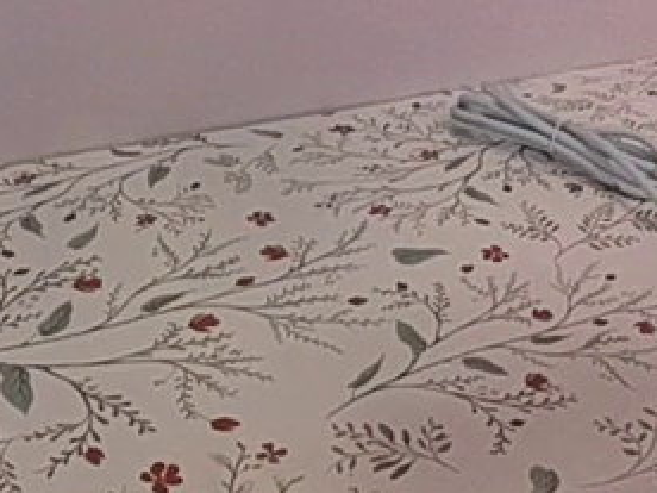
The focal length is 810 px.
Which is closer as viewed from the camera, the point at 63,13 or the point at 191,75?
the point at 63,13

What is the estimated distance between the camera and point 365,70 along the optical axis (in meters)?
0.643

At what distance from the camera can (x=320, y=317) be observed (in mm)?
414

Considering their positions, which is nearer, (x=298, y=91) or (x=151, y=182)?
(x=151, y=182)

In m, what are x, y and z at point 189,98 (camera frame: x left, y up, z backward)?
(0.103, 0.110, -0.592)

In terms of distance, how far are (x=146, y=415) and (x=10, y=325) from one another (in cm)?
10.1

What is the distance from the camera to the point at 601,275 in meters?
0.449

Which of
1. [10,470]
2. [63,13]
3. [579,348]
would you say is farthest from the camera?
[63,13]

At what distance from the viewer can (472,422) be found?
0.351 m

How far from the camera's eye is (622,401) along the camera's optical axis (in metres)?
0.359

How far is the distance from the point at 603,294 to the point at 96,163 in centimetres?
35.2

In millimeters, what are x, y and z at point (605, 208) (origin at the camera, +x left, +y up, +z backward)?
(-181, 21, -511)

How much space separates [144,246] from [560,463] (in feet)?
0.863

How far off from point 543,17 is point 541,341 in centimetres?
39.7

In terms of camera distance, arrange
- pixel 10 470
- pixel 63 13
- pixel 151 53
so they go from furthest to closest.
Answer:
pixel 151 53
pixel 63 13
pixel 10 470

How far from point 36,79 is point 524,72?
42.7 centimetres

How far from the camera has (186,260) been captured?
0.454m

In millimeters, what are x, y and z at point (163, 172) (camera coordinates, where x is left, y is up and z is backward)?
(113, 50, -548)

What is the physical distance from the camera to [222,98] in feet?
1.981

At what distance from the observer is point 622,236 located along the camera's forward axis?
0.483 metres

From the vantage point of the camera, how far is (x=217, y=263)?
1.493ft

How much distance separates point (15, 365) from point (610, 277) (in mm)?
321

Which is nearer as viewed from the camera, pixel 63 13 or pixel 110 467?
pixel 110 467
